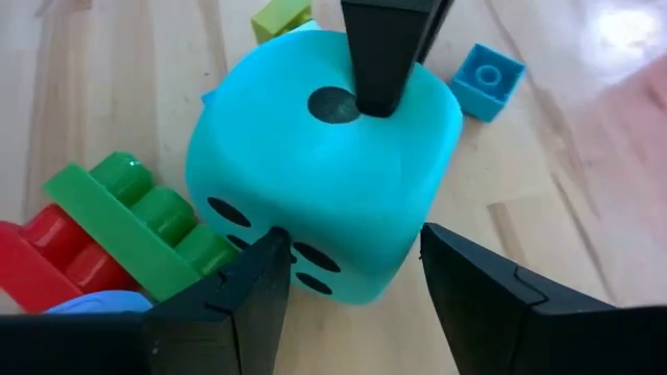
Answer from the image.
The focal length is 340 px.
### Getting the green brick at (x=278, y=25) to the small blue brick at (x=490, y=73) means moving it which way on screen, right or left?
right

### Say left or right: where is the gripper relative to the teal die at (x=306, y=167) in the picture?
right

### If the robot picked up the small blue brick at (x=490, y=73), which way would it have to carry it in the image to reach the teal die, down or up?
down

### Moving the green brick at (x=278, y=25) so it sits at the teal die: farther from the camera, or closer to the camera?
closer

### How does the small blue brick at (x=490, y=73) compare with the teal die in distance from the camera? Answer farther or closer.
farther

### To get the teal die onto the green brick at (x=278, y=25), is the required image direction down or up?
up

